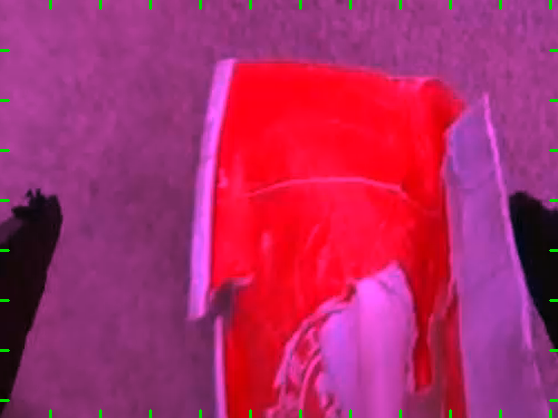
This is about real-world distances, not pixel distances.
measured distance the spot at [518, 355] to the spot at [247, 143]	8 cm
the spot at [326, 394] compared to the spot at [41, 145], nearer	The spot at [326, 394]
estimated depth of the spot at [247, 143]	15 cm
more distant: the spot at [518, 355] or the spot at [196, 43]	The spot at [196, 43]
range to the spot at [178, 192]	17 cm
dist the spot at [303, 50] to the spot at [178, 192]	5 cm
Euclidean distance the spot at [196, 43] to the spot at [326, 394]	10 cm
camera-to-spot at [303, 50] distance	18 cm
